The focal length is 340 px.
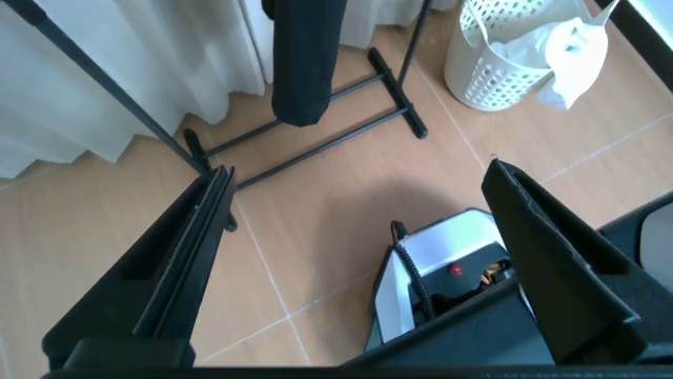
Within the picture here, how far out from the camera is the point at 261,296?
111.6cm

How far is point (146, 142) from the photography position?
4.175 feet

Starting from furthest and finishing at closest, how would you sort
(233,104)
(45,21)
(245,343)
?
(233,104) > (245,343) > (45,21)

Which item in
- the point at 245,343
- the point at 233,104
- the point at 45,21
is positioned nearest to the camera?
the point at 45,21

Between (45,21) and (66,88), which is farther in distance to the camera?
(66,88)

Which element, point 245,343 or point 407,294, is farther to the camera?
point 245,343

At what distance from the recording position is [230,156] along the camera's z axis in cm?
126.1

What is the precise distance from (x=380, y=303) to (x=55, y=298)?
1.07m

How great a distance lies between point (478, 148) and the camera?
49.86 inches

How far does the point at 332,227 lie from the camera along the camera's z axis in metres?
1.18

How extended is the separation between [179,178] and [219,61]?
0.44 m

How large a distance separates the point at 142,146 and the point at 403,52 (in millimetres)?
1077

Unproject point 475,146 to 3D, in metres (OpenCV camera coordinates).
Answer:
(0.528, -0.166, 1.269)

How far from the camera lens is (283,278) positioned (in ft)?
3.71

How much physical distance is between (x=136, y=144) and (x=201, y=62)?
1.487 ft

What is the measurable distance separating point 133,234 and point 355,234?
2.526 feet

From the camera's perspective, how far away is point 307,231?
1180 millimetres

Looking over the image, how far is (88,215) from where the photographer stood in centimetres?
120.3

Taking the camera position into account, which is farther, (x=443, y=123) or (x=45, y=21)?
(x=443, y=123)

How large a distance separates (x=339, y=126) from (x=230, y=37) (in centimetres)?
48.1

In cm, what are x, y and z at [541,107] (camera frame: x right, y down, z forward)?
(80.0, -32.2, 131.1)

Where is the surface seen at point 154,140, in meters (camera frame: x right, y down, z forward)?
(-0.669, -0.190, 1.273)

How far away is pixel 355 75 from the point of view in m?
1.35
